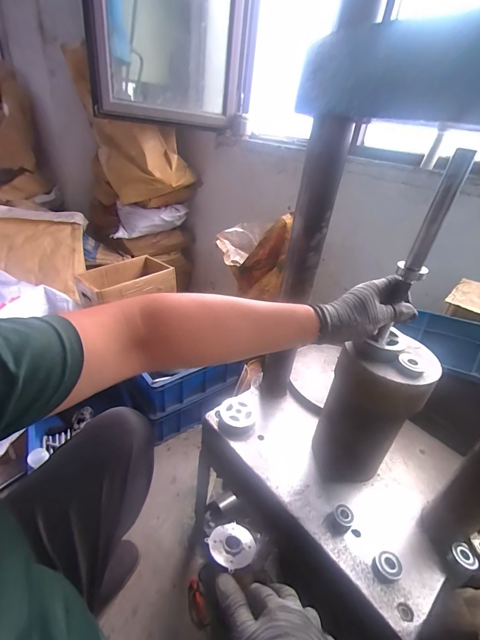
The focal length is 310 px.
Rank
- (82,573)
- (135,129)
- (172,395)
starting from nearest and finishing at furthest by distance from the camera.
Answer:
1. (82,573)
2. (172,395)
3. (135,129)

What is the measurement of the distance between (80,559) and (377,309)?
56.0 cm

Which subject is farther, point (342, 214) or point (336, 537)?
point (342, 214)

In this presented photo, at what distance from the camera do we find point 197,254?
191.7cm

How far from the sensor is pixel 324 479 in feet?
1.907

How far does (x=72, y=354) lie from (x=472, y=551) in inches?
25.03

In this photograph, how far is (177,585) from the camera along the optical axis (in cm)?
78.2

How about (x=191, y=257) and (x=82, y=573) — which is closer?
(x=82, y=573)

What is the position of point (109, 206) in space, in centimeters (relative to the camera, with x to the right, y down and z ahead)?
(-76.1, -66.2, 183.7)

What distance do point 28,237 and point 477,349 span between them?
186.2cm

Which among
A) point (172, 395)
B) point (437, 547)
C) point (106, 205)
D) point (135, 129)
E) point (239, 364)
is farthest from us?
point (106, 205)

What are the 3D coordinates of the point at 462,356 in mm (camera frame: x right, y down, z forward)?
(493, 81, 696)

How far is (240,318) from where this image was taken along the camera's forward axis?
403mm

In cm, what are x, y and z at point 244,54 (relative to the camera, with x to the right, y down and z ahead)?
(1.8, -114.9, 136.0)

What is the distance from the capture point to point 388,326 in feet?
1.645

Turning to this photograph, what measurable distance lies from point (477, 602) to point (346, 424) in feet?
1.016

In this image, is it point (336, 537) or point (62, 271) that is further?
point (62, 271)

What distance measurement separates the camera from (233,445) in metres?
0.640

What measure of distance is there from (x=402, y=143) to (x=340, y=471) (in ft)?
3.787

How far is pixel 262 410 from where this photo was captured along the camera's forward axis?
712mm

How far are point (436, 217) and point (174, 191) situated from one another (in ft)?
4.684

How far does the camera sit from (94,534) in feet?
1.564

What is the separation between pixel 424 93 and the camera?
385 mm
